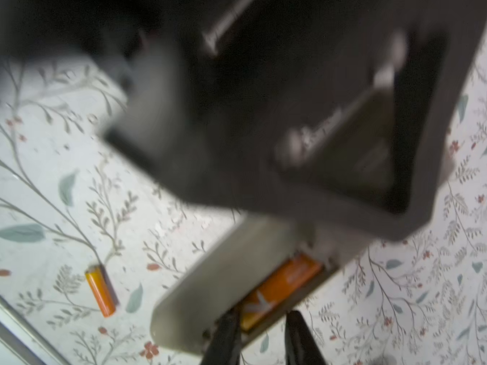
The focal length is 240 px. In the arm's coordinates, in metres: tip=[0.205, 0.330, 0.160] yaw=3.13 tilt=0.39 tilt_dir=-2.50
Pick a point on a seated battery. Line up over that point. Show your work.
Seated battery: pixel (279, 286)
Where the gripper would land: (257, 316)
Gap right in the picture: about 0.009 m
Gap up in the picture: about 0.013 m
Picture right, in the arm's axes = (cos(yaw), sin(yaw)) = (cos(3.13), sin(3.13)) = (-1.000, 0.012)
Picture up, in the arm's axes = (-sin(yaw), cos(yaw)) = (-0.012, -1.000)
Move = gap right * picture right + gap up * picture up = 0.009 * (-1.000, 0.012) + 0.013 * (-0.012, -1.000) = (-0.009, -0.013) m
Target = tip + move = (0.205, 0.330) + (-0.009, -0.013) = (0.196, 0.317) m
Distance to move = sqrt((-0.009)^2 + (-0.013)^2) = 0.016 m
Lined up before the move (within 0.02 m)? 0.016 < 0.02, so yes
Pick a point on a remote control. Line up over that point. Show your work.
Remote control: pixel (219, 275)
Where the gripper would land: (257, 316)
Gap right in the picture: about -0.014 m
Gap up in the picture: about 0.023 m
Picture right, in the arm's axes = (cos(yaw), sin(yaw)) = (cos(3.13), sin(3.13)) = (-1.000, 0.012)
Picture up, in the arm's axes = (-sin(yaw), cos(yaw)) = (-0.012, -1.000)
Move = gap right * picture right + gap up * picture up = -0.014 * (-1.000, 0.012) + 0.023 * (-0.012, -1.000) = (0.014, -0.023) m
Target = tip + move = (0.205, 0.330) + (0.014, -0.023) = (0.219, 0.307) m
Distance to move = sqrt(0.014^2 + (-0.023)^2) = 0.027 m
Lined up before the move (within 0.02 m)? 0.027 >= 0.02, so no
